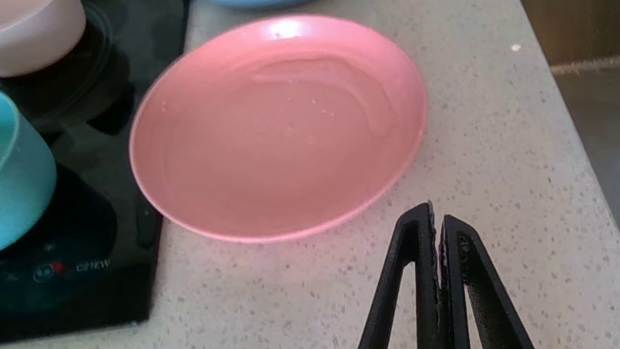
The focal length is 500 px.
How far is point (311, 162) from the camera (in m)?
0.35
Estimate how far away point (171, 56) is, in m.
0.42
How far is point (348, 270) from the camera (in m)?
0.30
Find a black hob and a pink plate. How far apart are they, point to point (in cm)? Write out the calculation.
Black hob: at (65, 283), depth ≈ 31.4 cm
Pink plate: at (277, 129), depth ≈ 37.0 cm
Difference across the image ≈ 16.5 cm
Depth difference = 37.0 - 31.4 = 5.6 cm
Distance = √(difference across the image² + depth difference²) = √(16.5² + 5.6²) = 17.4 cm
